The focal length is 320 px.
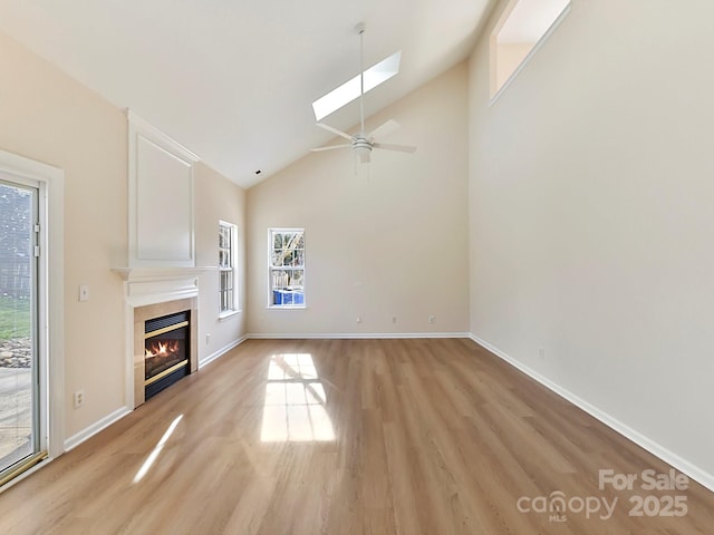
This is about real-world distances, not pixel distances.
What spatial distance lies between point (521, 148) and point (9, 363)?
17.6 ft

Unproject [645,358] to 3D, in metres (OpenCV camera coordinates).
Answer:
(2.18, 0.69, 2.40)

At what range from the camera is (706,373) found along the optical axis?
1979mm

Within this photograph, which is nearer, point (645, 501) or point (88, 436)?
point (645, 501)

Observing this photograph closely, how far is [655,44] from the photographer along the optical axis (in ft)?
7.56

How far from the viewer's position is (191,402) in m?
3.24

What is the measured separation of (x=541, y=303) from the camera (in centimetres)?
374

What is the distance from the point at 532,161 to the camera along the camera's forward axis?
12.8 feet

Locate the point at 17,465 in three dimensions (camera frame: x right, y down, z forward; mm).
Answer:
(-2217, 1292, 2072)

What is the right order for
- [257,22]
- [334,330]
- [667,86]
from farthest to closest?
1. [334,330]
2. [257,22]
3. [667,86]

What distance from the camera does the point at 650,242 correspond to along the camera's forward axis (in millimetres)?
2346

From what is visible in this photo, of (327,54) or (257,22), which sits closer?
(257,22)

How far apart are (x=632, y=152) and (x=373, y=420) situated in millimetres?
3056

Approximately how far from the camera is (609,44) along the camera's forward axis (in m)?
2.71

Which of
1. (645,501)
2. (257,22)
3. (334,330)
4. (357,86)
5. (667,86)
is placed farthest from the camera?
(334,330)

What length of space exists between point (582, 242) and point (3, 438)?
476 cm

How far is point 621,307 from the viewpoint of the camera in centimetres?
262

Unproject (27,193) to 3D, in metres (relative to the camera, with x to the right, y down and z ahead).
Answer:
(-2.25, -0.51, 2.16)

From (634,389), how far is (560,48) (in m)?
3.38

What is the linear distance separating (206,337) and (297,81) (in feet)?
12.0

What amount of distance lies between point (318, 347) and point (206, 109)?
150 inches

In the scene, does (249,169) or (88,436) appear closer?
(88,436)

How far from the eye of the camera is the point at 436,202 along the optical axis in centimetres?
618
